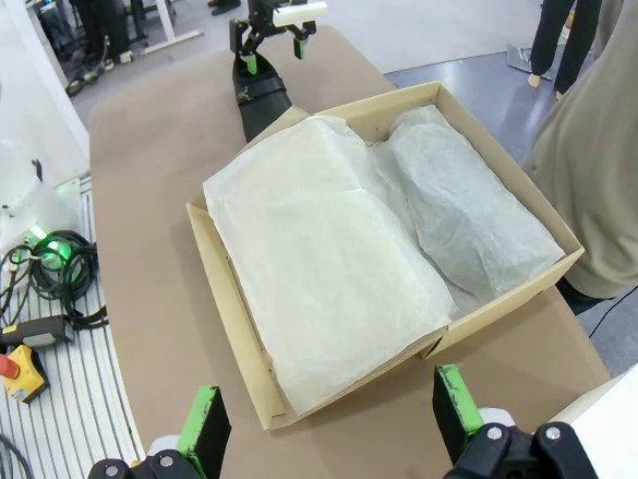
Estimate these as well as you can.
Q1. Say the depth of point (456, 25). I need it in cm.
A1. 208 cm

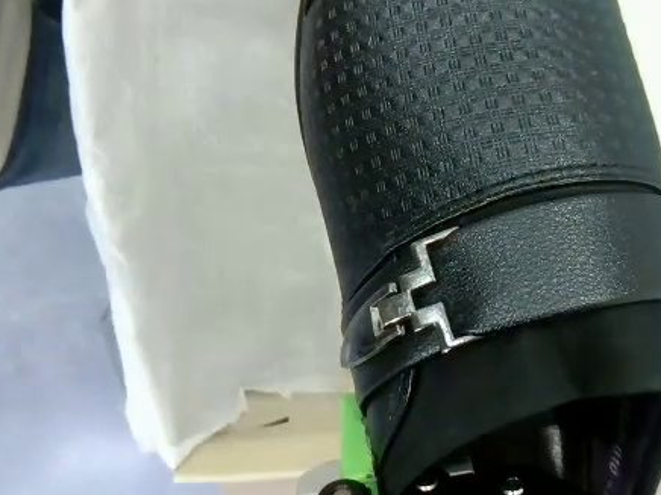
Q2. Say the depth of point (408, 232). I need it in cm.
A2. 10 cm

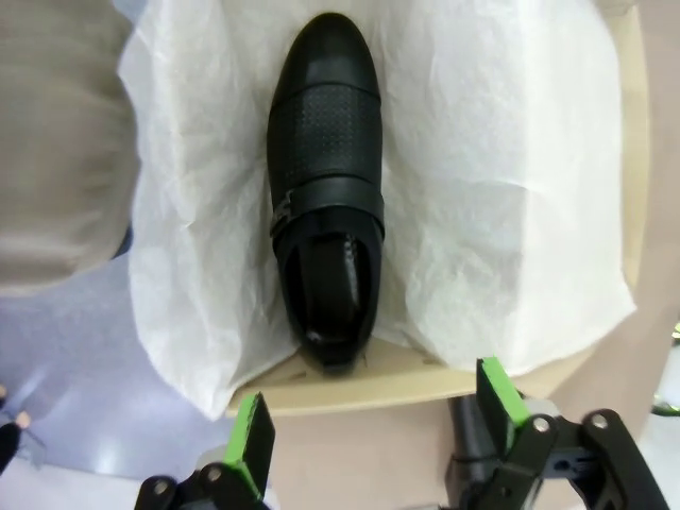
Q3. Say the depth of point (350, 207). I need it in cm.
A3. 23 cm

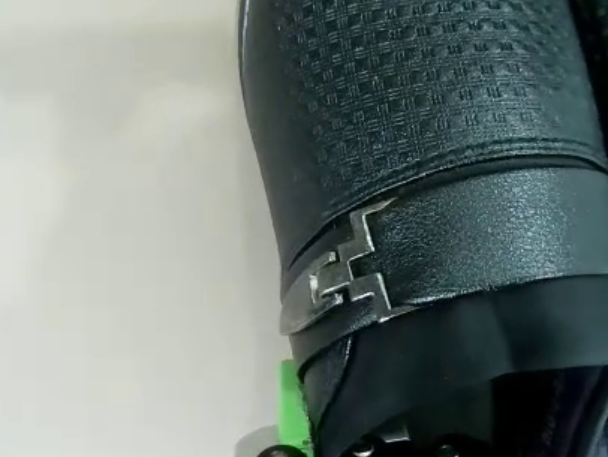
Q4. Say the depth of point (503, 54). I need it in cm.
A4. 10 cm

